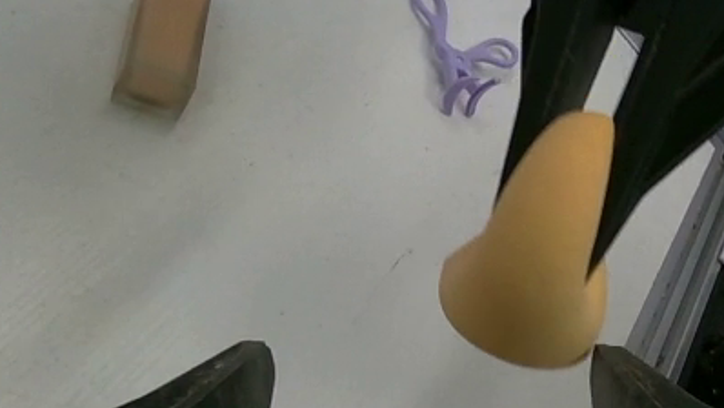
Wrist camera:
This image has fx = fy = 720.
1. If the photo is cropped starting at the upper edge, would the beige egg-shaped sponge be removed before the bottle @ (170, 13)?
no
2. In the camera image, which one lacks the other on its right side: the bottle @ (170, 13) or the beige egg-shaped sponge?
the beige egg-shaped sponge
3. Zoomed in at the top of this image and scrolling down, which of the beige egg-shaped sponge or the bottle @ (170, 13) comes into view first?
the bottle
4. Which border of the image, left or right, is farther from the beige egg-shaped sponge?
left
